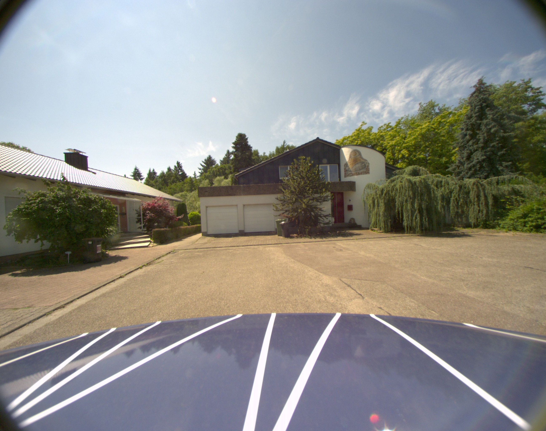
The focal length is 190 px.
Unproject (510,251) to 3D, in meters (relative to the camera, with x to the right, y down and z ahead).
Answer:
(7.93, 1.13, 6.43)

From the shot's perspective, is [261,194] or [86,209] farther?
[261,194]

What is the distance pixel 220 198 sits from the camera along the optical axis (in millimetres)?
13967

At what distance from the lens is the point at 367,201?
14.2 metres

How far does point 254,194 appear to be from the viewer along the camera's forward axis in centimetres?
1388

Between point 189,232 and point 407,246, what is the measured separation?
16876 millimetres

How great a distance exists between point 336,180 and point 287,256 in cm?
1149

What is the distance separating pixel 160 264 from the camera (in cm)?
728

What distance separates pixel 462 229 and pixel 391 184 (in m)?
5.96

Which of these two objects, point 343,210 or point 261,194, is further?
point 343,210

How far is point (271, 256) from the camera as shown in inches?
297

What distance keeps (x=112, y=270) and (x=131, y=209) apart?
10.7m

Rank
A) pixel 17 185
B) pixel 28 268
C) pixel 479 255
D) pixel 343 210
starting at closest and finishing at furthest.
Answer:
pixel 479 255, pixel 28 268, pixel 17 185, pixel 343 210

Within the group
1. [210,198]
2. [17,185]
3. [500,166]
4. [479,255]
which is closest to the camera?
[479,255]

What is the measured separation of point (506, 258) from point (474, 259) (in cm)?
96

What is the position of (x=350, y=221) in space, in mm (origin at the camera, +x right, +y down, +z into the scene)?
(5956, 281, 14943)

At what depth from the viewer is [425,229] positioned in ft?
37.1

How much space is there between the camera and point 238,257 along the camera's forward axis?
765 centimetres

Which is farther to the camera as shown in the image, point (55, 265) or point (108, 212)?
point (108, 212)

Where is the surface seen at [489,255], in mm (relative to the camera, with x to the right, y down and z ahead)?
(6759, 1202, 6030)

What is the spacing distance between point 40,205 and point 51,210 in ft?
1.31

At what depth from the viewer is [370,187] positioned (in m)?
12.2

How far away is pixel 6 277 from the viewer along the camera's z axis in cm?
613
